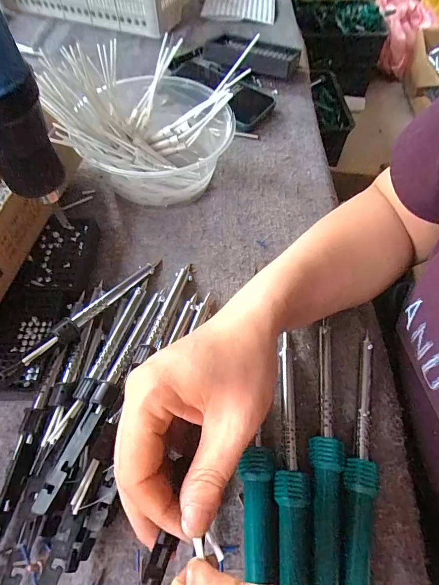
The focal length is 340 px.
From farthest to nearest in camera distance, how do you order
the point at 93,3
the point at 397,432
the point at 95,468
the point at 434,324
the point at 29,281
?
the point at 93,3 > the point at 29,281 > the point at 397,432 > the point at 434,324 > the point at 95,468

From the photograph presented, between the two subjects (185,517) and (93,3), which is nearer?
(185,517)

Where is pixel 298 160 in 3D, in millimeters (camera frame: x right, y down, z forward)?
(103, -171, 441)

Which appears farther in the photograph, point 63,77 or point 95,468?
point 63,77

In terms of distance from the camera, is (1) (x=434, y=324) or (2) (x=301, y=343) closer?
(1) (x=434, y=324)

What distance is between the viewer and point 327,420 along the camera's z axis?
0.261 meters

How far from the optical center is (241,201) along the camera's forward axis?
398 millimetres

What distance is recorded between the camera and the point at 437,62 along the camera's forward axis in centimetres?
132.3

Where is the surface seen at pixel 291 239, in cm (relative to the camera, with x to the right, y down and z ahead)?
(7.8, -5.8, 37.2)

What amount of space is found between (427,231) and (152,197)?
0.891ft

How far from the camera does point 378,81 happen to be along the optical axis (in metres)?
1.434

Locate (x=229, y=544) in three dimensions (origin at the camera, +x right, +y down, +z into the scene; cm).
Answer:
(0.7, 17.2, 23.2)

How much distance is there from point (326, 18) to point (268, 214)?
1.414 metres

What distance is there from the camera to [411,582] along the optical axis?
8.94 inches

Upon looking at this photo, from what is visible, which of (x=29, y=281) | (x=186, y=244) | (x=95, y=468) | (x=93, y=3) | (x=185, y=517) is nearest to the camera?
(x=185, y=517)

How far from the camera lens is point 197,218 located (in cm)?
38.4

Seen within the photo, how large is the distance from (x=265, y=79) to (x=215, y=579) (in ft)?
1.903

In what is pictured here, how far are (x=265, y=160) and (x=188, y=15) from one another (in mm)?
420

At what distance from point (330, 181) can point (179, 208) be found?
0.194 meters

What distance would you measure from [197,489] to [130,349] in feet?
0.431

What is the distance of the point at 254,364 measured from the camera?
19.1 cm

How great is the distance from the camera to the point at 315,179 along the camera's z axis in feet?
1.390

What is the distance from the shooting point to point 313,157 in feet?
1.460
